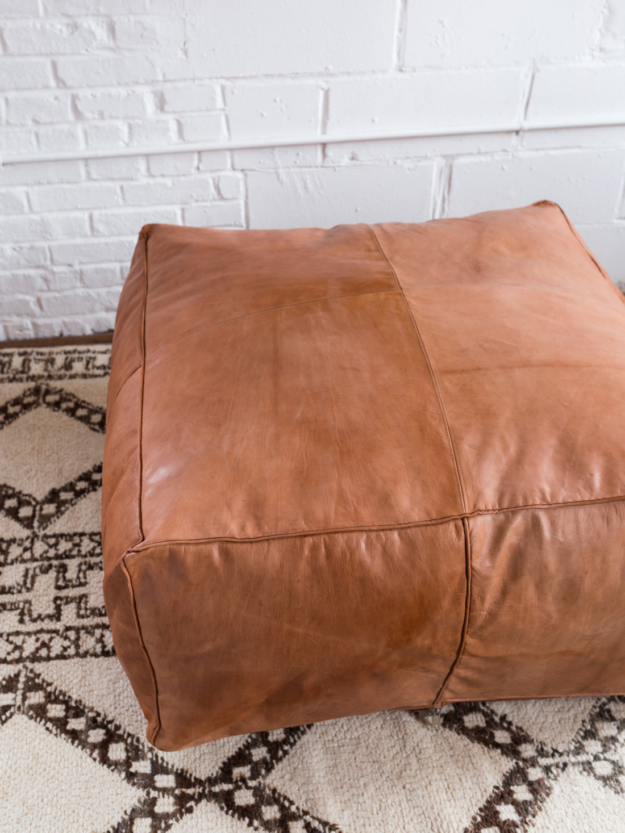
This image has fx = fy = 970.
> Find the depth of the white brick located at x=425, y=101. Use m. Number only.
2.0
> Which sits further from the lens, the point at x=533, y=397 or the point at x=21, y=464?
point at x=21, y=464
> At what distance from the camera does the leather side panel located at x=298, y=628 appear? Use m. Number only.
1.2
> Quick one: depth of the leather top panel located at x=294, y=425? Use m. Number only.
1.2
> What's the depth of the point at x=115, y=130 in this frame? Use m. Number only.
2.0
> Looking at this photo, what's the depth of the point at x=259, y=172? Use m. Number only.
2.1
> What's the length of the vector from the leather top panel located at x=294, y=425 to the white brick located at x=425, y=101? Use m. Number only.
1.1
